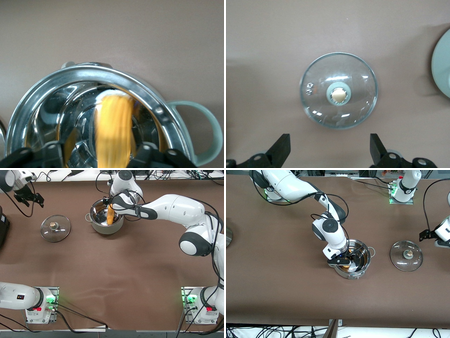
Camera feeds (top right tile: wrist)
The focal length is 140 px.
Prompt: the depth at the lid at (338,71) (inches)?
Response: 16 inches

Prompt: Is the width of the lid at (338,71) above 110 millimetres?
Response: Yes

